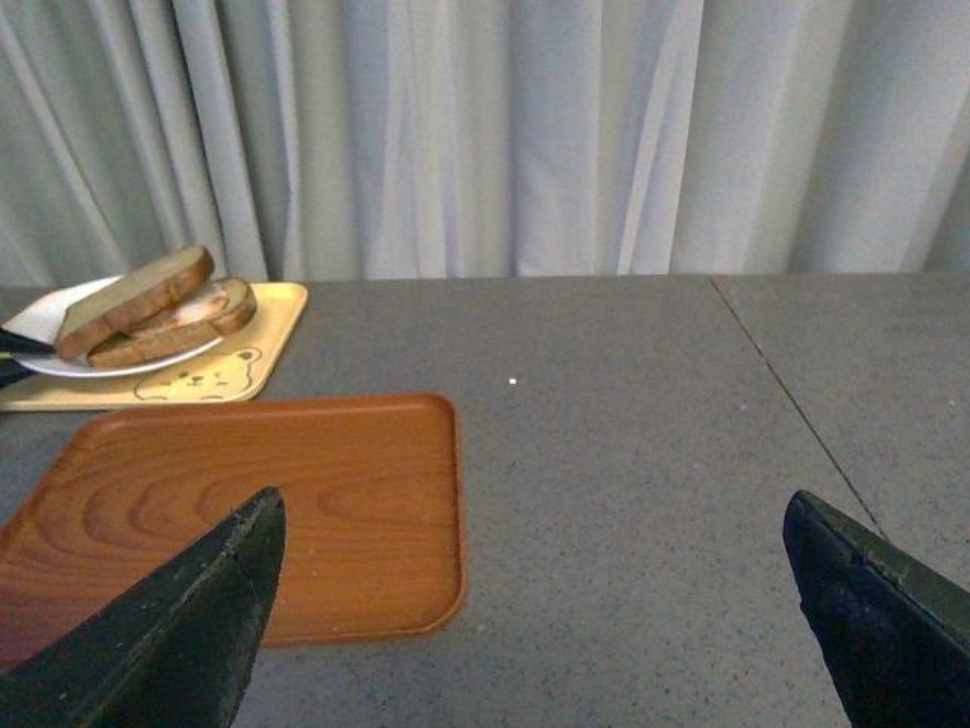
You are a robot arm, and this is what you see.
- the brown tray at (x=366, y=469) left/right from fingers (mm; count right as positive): -98
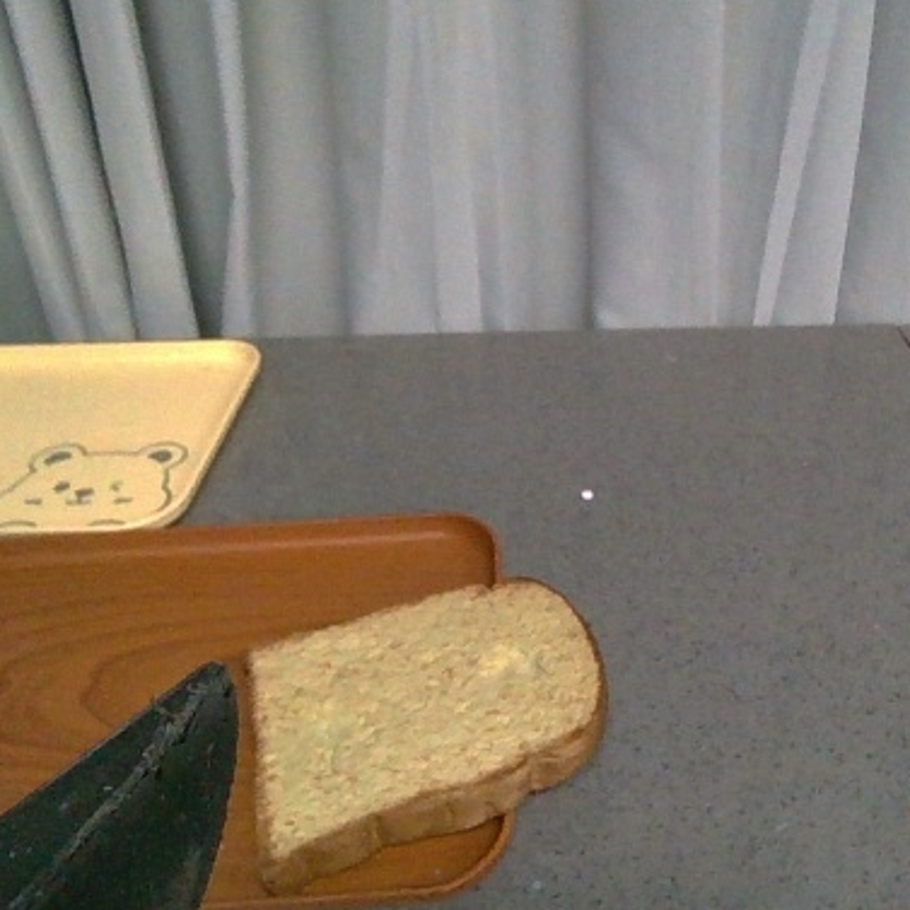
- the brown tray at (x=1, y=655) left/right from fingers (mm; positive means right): -269
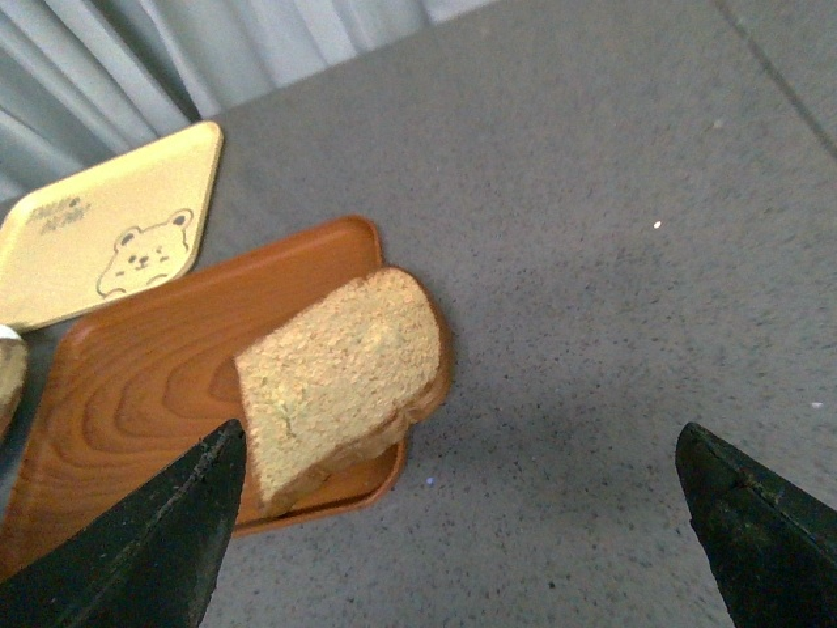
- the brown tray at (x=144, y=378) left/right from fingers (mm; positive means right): -225
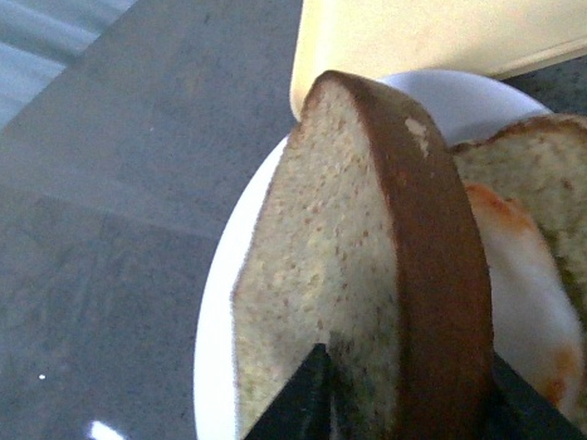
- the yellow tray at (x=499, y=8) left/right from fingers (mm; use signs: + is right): +50
